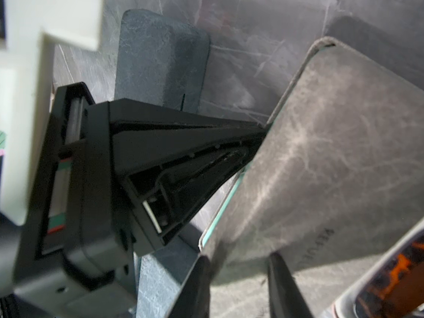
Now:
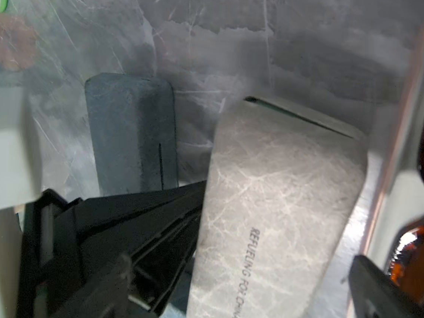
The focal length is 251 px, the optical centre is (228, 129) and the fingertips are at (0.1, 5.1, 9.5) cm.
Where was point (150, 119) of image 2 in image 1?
[181, 65]
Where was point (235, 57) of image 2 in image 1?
[286, 21]
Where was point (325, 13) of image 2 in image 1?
out of view
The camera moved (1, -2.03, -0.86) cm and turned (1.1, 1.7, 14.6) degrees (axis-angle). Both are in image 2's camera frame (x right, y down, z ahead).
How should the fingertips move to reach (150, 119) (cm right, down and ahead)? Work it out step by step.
Match in image 1: (181, 65)
Lens distortion: small, but non-square pixels can throw off triangulation
Depth ≈ 17.1 cm
Right of the camera = (x − centre x) × depth / focal length = (150 − 228) × 17.1 / 251 = -5.3 cm
Down from the camera = (y − centre y) × depth / focal length = (119 − 129) × 17.1 / 251 = -0.7 cm
Offset = (right, down, depth) − fingertips = (-5.3, -0.7, 17.1) − (0.1, 5.1, 9.5) = (-5.4, -5.8, 7.6) cm
Would closing now pinch that exact spot? no
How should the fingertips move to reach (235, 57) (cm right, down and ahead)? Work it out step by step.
Match in image 1: (286, 21)
Lens distortion: small
With the camera's turn undone = (286, 21) rotated by (-1.1, -1.7, -14.6) degrees = (250, 17)
Parallax in y = 17 − 57 = -40 px
Pixels from centre = 17 − 129 = -112 px
Depth = (focal length × move down − pixels from centre × move ahead) / parallax = (251 × (-2.03) − (-112) × (-0.86)) / (-40) = (-509.53 − 96.32) / (-40) = -605.85 / (-40) = 15.1 cm
Right of the camera ≈ 0.4 cm
Down from the camera ≈ -4.0 cm
Offset = (right, down, depth) − fingertips = (0.4, -4.0, 15.1) − (0.1, 5.1, 9.5) = (0.3, -9.1, 5.6) cm
Would closing now pinch that exact spot? no
